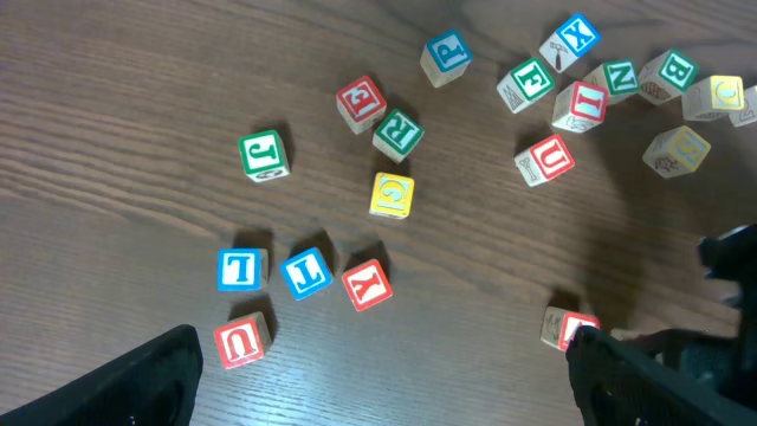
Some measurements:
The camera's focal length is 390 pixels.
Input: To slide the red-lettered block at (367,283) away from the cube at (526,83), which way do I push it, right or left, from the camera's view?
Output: Left
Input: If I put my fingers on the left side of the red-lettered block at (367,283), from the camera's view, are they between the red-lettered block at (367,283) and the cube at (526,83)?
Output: No
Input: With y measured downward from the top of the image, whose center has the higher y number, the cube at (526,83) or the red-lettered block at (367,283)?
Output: The red-lettered block
